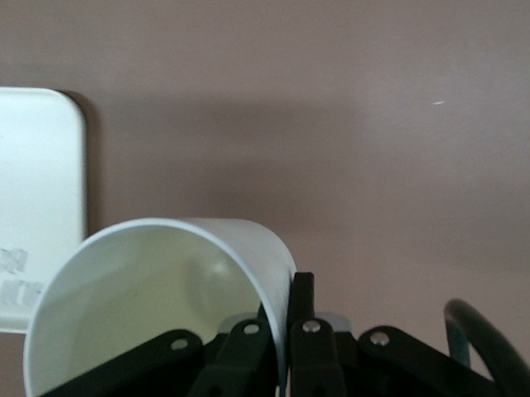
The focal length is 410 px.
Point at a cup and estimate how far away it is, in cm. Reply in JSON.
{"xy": [146, 277], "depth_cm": 18.5}
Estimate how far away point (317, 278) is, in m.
0.357
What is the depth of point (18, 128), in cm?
36.2
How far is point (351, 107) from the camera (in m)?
0.345
